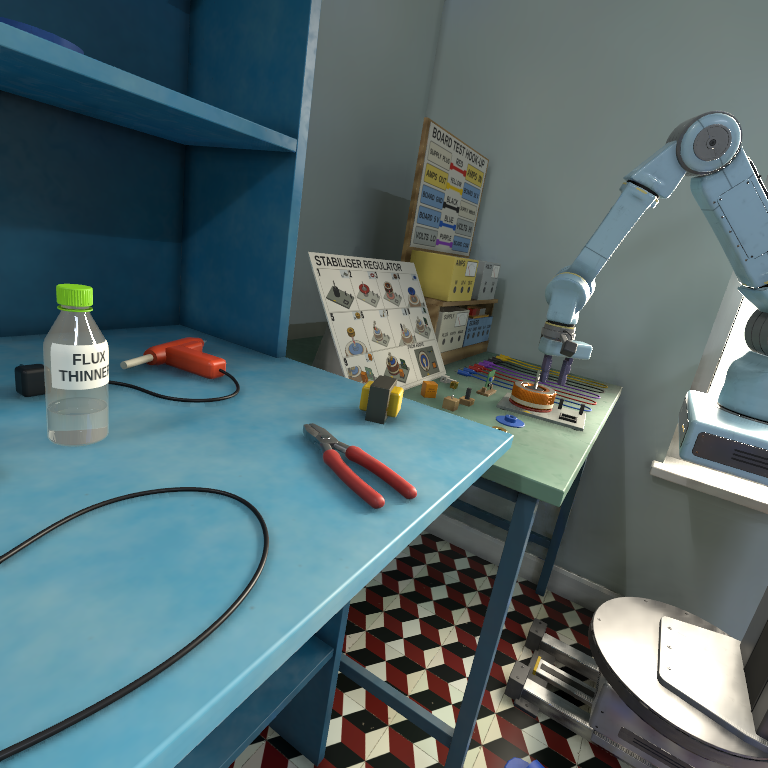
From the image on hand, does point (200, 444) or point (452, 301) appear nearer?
point (200, 444)

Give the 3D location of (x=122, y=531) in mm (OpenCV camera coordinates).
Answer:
(-195, 110, 352)

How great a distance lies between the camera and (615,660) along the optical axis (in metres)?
1.10

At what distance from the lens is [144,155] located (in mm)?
844

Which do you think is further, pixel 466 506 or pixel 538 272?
pixel 466 506

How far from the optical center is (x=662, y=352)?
1.40 metres

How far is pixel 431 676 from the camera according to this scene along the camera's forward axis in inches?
50.01

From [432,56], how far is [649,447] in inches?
57.26

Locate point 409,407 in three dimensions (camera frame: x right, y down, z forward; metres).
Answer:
(0.039, 0.036, 0.727)

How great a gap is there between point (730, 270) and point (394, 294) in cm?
93.6

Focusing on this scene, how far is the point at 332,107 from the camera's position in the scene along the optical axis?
1.26 m

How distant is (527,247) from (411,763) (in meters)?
1.44

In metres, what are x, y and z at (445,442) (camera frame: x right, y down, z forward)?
(0.080, 0.076, 0.616)

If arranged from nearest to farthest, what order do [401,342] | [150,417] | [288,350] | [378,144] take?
[150,417]
[401,342]
[288,350]
[378,144]

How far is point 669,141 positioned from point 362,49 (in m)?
0.86

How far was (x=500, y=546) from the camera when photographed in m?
1.76

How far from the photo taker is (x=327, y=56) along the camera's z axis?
1.19 meters

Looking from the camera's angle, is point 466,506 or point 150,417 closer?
point 150,417

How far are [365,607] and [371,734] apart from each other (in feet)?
1.29

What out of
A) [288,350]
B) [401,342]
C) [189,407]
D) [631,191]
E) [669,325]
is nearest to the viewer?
[189,407]

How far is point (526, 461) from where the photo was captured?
0.78m

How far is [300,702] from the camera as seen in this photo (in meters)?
1.00

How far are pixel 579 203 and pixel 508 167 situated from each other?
0.26 m
